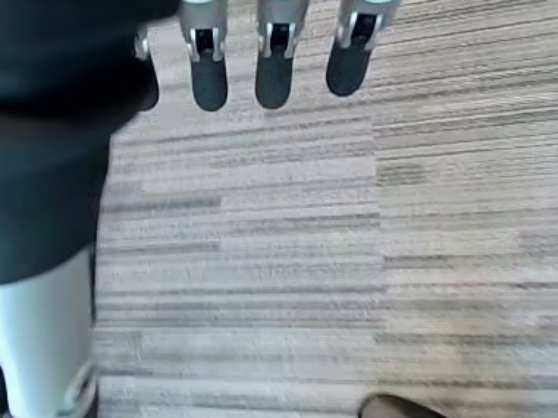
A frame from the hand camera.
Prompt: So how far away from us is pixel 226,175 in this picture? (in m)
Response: 0.687 m

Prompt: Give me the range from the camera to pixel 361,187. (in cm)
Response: 66.9 cm

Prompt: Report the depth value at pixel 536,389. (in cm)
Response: 60.5 cm

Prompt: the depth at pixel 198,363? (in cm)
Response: 62.8 cm

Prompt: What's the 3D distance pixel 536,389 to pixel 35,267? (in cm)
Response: 65.8 cm

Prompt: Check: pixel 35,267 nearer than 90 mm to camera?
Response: yes

